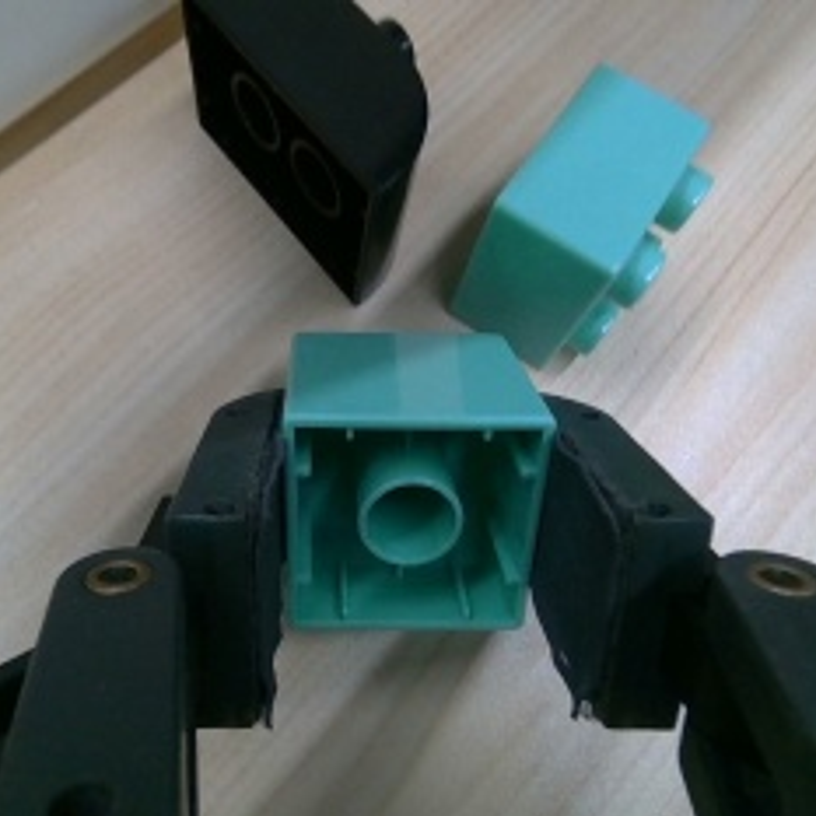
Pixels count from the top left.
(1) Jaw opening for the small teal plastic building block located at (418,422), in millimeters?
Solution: 28 millimeters.
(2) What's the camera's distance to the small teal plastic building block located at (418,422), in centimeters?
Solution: 8.1 centimeters.
